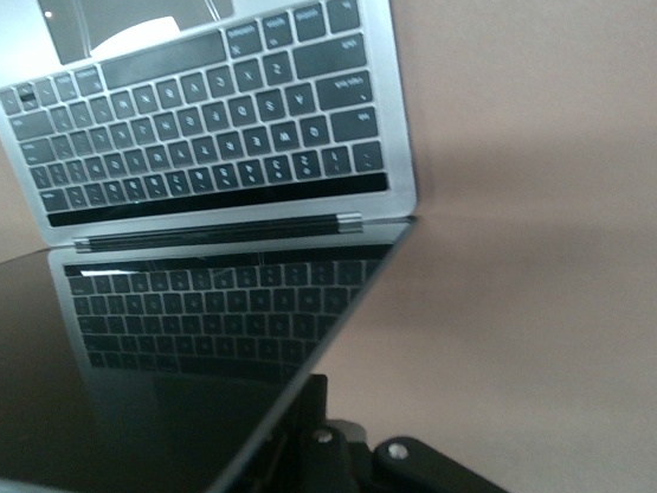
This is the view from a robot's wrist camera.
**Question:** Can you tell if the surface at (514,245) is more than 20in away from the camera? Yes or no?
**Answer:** no

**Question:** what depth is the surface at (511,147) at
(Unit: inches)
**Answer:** 9.0in

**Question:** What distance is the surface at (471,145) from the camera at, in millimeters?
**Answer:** 236mm

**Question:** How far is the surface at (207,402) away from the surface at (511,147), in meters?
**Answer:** 0.190m

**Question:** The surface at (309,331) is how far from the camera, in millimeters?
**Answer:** 150mm

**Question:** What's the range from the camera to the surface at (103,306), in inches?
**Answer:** 8.0in

